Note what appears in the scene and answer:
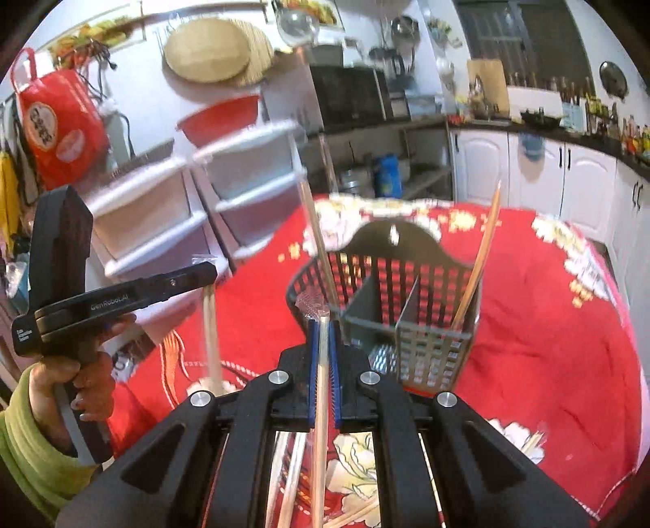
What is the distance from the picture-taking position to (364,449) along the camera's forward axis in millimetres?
187

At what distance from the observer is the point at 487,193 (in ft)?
4.648

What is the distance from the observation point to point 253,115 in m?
0.669

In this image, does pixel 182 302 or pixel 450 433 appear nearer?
pixel 450 433

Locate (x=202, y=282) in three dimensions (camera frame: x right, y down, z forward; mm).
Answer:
(-93, 12, 178)

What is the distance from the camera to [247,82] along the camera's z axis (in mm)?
828

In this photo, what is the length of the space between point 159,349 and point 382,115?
1.154 m

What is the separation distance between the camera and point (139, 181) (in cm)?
46.8

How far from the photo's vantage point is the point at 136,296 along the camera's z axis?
12.1cm

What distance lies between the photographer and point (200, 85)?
71.4 cm

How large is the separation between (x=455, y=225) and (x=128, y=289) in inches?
20.75

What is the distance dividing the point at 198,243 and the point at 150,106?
0.607 metres

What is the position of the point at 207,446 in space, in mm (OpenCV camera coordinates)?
(-31, 47, 48)

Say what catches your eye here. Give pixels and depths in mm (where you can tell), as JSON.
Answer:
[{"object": "green sleeve", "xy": [30, 440]}, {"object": "basket", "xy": [426, 349], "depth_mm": 186}]

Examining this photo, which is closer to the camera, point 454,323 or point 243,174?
point 454,323

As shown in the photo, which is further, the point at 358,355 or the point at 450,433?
the point at 358,355

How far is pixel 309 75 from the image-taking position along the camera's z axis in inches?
26.10

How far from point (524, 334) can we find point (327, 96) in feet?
2.888
